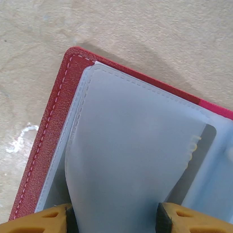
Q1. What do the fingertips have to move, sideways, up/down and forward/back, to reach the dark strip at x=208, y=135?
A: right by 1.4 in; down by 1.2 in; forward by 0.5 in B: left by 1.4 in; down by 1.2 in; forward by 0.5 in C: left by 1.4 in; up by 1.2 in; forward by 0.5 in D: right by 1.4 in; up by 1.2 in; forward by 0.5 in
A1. D: right by 1.4 in; up by 1.2 in; forward by 0.5 in

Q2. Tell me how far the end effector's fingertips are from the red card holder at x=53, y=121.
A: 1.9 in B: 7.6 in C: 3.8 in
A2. A: 1.9 in

